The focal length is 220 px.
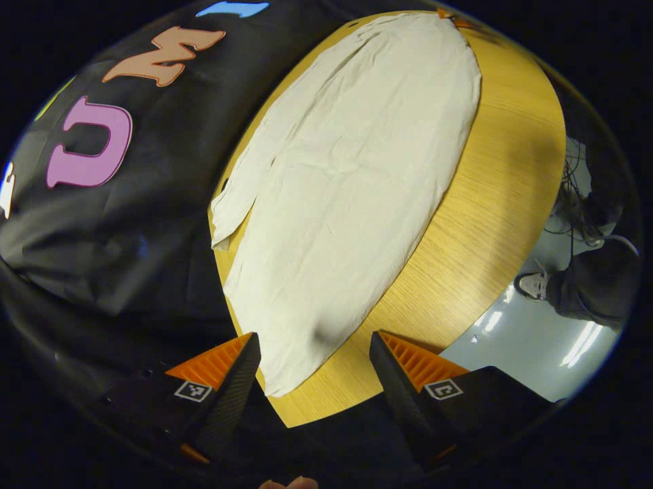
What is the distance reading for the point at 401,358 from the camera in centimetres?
10.4

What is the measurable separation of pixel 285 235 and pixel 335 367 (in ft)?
0.596

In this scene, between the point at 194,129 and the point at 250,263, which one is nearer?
the point at 250,263

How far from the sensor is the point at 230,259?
0.403 meters

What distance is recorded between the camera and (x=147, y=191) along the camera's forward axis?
1.581 ft

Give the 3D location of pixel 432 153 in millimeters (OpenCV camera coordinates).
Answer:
(86, -82, 146)

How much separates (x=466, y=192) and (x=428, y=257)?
0.061m

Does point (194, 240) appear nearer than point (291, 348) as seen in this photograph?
No

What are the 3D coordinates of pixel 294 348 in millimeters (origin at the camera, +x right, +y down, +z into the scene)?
(-34, 132, 215)

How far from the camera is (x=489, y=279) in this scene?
0.109m

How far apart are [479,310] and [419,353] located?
5.0 centimetres

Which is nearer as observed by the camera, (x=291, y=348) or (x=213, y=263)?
(x=291, y=348)

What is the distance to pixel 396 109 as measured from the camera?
17.7cm

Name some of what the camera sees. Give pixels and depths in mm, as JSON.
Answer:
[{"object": "trousers", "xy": [349, 183], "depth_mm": 206}, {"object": "bench", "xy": [492, 203], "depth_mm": 114}, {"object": "black cloth wall", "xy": [139, 223], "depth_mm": 491}]

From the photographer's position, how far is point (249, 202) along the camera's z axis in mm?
387

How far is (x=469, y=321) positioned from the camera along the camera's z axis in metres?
0.111

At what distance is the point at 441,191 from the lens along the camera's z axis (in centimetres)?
14.1

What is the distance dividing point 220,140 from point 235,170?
8.58 inches
